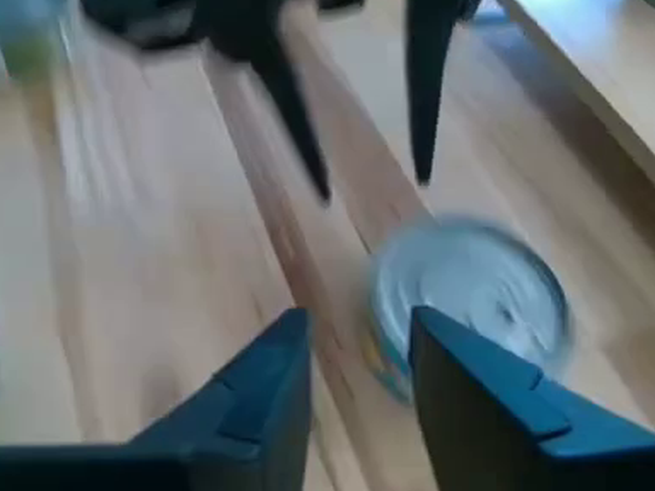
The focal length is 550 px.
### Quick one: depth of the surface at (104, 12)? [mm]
Roughly 192 mm from the viewpoint.

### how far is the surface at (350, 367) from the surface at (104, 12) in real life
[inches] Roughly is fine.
My estimate is 7 in.

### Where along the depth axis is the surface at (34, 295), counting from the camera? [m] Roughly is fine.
I'd estimate 0.23 m.

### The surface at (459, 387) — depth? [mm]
79 mm.

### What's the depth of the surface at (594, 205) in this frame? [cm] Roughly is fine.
Somewhere near 32 cm.

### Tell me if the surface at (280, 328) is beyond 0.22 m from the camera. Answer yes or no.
No.

